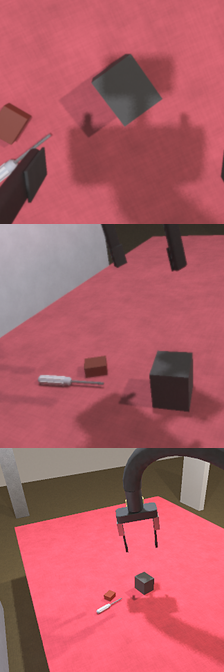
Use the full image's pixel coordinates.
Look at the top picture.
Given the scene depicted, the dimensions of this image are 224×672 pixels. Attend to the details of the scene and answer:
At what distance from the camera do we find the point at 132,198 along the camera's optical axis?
360mm

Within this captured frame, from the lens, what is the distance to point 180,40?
0.318 meters

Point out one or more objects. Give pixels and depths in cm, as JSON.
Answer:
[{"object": "screwdriver", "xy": [3, 171], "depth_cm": 32.9}, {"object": "block", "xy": [126, 89], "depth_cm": 27.1}]

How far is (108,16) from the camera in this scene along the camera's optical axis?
309 mm

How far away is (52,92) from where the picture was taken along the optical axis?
32.5 centimetres

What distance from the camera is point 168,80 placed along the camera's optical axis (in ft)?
1.076

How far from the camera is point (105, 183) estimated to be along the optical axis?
354 millimetres

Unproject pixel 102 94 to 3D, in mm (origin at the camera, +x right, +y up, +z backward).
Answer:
(-9, 18, -271)

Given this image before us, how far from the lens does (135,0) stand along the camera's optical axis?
0.306 meters

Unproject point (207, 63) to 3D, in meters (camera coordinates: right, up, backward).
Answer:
(0.120, 0.061, -0.326)

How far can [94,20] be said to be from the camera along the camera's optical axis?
309 mm
